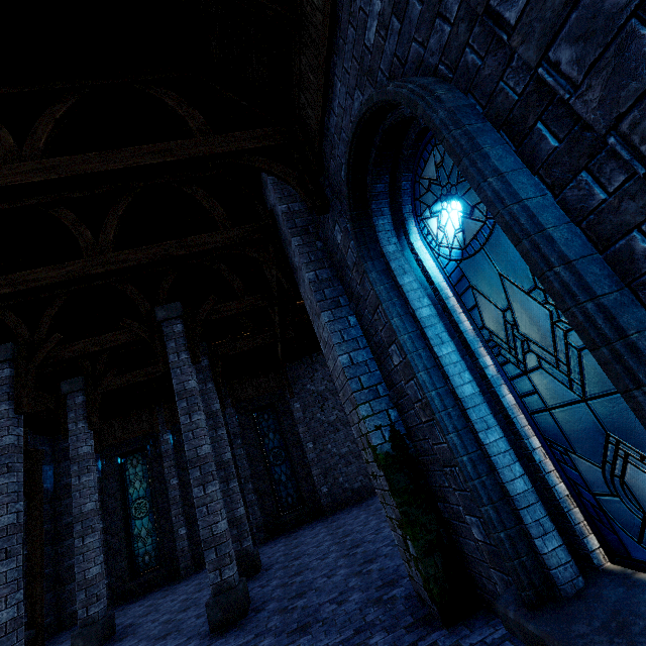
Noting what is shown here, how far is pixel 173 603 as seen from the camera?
31.1 ft

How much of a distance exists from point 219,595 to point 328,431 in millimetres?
9340

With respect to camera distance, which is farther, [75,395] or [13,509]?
[75,395]

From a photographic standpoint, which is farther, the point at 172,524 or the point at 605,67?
the point at 172,524

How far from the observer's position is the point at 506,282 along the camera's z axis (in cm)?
262

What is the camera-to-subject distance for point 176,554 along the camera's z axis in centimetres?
1307

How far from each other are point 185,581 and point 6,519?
767 cm

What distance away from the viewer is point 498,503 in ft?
8.71

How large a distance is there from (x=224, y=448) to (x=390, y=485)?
7573 millimetres

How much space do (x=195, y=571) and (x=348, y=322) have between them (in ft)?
45.2

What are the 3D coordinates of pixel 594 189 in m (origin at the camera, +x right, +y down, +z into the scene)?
(1.26, -0.62, 1.50)

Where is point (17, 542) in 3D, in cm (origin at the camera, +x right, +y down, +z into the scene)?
(-627, 451, 664)

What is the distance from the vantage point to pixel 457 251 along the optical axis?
3.07m

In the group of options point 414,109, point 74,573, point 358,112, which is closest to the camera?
point 414,109

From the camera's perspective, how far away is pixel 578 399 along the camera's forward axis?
7.55ft

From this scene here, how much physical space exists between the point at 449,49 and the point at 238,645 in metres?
7.92

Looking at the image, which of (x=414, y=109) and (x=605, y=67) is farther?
(x=414, y=109)

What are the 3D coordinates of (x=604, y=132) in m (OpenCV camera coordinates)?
(1.17, -0.79, 1.34)

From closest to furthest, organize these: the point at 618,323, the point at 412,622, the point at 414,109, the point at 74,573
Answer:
1. the point at 618,323
2. the point at 414,109
3. the point at 412,622
4. the point at 74,573

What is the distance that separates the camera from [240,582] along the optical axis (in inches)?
262

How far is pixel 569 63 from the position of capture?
1.39 metres

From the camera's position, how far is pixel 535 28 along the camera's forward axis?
1.48 meters

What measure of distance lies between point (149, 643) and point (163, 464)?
8.24m
